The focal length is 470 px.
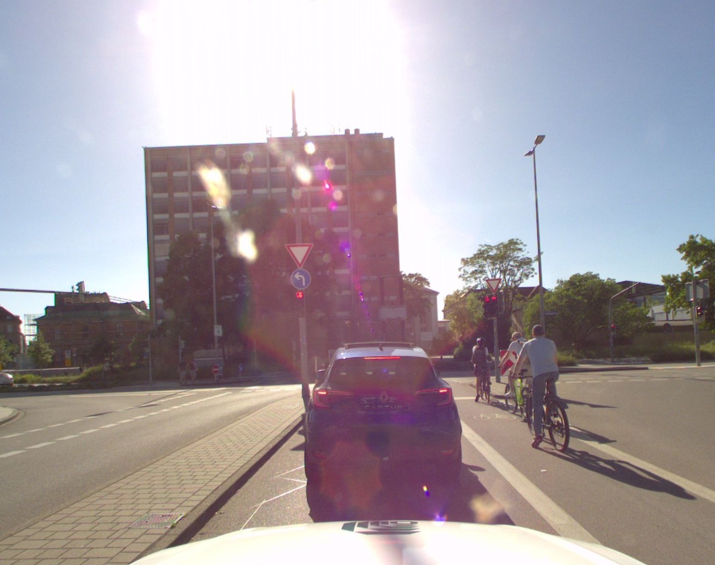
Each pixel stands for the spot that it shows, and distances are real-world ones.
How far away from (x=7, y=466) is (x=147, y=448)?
6.20ft

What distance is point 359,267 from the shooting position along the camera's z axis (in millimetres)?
80938

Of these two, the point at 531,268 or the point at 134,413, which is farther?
the point at 531,268

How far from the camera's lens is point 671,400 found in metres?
11.2

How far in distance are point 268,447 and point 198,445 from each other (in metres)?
1.09

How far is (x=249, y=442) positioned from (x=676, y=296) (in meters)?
52.7

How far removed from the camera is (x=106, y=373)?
5991 centimetres

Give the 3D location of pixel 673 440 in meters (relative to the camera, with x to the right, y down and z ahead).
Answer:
(4.89, 2.41, 6.79)

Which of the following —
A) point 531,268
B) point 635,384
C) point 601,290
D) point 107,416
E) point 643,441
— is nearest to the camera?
point 643,441

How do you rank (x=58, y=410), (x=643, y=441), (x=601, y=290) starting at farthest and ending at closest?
(x=601, y=290) → (x=58, y=410) → (x=643, y=441)

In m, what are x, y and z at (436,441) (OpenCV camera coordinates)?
(0.83, 1.66, 4.72)

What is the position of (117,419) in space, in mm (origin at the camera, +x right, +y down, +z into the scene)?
(-6188, 3508, 11872)

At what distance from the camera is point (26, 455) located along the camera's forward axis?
7.50 metres

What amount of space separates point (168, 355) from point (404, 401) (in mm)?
68999

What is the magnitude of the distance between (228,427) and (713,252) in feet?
172

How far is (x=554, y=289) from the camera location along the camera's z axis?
45682 millimetres

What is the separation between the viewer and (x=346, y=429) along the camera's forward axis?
15.7 feet

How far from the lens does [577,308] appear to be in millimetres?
40528

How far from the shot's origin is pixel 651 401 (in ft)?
36.5

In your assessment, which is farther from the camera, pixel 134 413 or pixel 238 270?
pixel 238 270

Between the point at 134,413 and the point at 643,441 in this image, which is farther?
the point at 134,413

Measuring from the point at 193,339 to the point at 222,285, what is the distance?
7417mm

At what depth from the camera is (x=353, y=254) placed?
267ft
